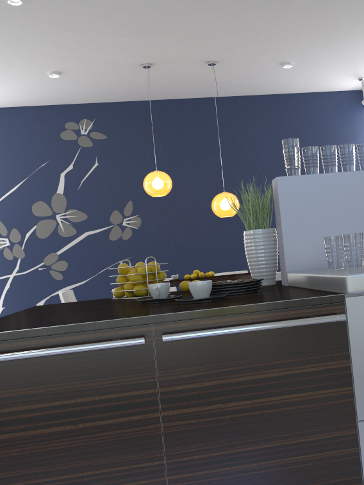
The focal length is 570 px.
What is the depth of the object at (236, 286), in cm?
213.6
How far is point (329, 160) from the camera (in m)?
2.37
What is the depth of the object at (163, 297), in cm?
208.1
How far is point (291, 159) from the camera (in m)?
2.35
